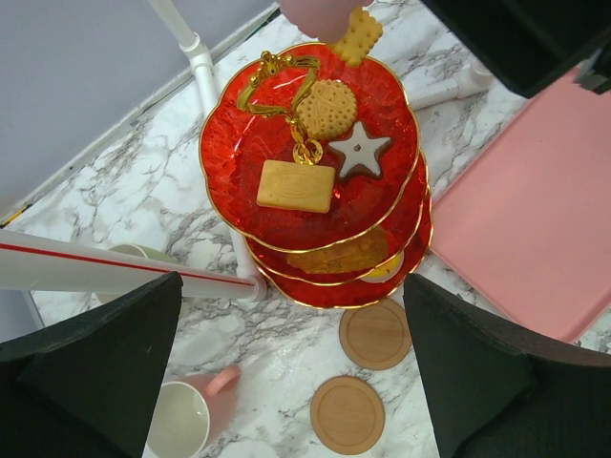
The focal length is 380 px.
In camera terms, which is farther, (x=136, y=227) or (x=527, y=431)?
(x=136, y=227)

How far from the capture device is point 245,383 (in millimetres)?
490

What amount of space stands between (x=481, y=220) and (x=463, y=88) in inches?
6.80

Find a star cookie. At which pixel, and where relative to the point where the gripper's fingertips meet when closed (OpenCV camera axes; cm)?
(360, 151), offset (4.5, -7.9, 12.4)

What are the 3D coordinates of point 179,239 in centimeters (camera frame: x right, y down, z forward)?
(-19.0, 0.8, 54.7)

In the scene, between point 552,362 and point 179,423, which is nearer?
point 552,362

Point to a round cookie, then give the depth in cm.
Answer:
[326,107], 28.4 cm

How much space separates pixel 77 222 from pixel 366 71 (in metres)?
0.52

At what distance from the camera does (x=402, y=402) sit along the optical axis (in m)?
0.45

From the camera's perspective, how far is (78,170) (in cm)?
60.8

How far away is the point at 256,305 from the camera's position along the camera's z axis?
1.660 ft

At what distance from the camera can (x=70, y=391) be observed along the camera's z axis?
8.0cm

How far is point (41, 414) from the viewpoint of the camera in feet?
0.23

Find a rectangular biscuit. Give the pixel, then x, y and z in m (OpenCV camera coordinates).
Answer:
(296, 185), at (-0.009, -0.036, 0.279)

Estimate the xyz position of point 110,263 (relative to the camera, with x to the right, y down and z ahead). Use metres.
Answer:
(-0.112, 0.017, 0.210)

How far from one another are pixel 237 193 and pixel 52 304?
45.8 centimetres

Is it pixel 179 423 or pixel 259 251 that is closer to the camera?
pixel 259 251

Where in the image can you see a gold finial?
(277, 72)

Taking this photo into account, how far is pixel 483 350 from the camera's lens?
0.267ft

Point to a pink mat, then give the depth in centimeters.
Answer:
[526, 219], 45.7 centimeters

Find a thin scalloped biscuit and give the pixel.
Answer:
(359, 33)

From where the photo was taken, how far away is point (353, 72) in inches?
11.02

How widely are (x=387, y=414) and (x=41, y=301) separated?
1.762ft
